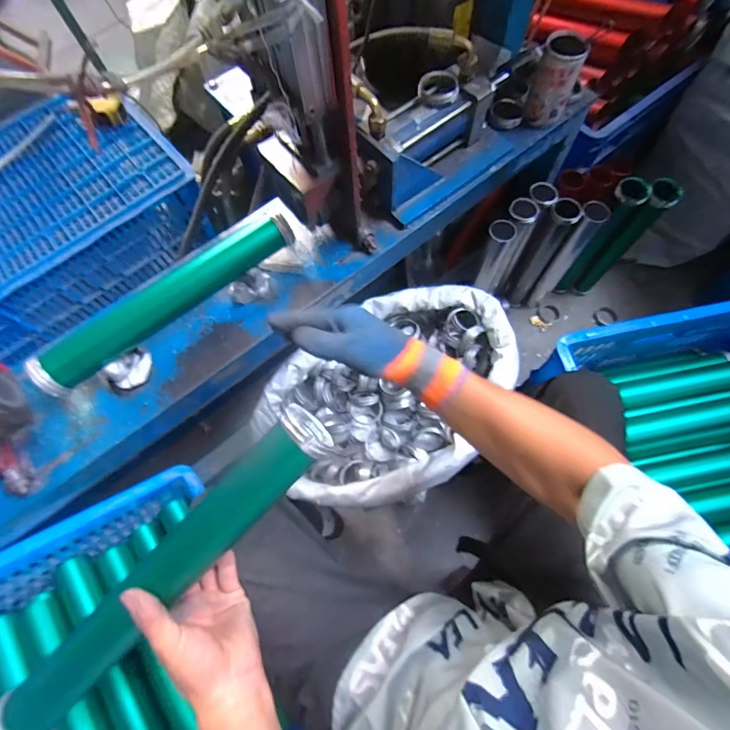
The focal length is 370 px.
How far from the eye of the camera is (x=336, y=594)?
1.555 ft

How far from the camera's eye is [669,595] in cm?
24.3

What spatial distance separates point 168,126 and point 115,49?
53.5 centimetres

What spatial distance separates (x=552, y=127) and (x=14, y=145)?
1116 mm

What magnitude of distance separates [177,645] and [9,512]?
35.0 centimetres

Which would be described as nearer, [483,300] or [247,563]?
[247,563]

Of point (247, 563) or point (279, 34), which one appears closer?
point (279, 34)

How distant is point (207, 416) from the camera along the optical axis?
982 mm

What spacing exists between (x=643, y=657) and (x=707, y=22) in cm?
116.5

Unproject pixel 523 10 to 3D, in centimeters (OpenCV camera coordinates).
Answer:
(24.8, -55.3, 58.3)

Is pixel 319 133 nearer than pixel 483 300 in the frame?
Yes

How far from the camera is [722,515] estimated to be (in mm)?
701

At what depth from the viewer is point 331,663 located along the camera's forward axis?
427mm

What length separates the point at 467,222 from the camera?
1.005m

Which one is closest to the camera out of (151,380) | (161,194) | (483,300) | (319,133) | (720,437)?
(319,133)

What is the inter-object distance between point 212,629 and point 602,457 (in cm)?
38.2

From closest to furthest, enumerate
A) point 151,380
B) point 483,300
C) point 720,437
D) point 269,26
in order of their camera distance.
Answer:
1. point 269,26
2. point 151,380
3. point 483,300
4. point 720,437

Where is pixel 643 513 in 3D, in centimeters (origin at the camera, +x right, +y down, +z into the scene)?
(21.8, 11.6, 29.3)

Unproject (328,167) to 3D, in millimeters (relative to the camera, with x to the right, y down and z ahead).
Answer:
(-43, -236, 447)

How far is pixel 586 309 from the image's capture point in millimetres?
1015

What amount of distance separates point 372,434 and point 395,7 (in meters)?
0.706

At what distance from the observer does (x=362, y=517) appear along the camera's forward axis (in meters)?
0.875

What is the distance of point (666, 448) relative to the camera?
76.2 centimetres
